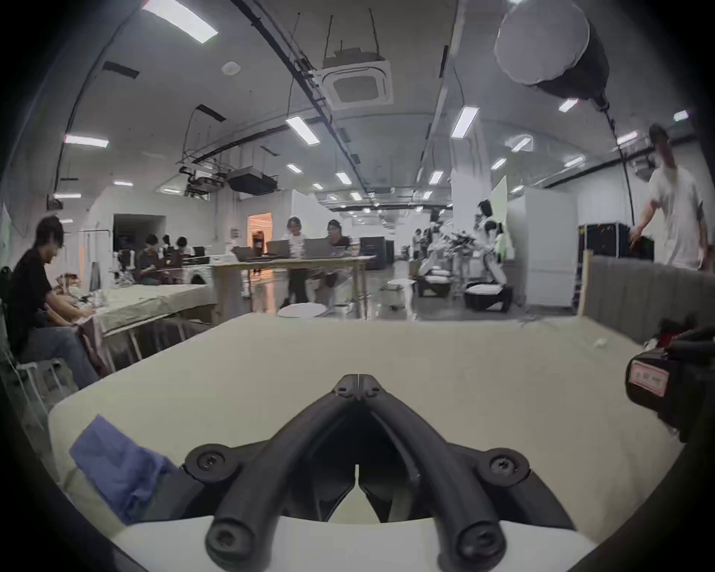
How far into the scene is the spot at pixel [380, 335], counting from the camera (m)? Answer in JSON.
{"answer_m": 0.81}
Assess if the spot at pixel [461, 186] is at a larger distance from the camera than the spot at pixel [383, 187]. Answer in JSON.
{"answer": false}
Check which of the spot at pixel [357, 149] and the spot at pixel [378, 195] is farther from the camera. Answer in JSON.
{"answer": "spot at pixel [378, 195]"}
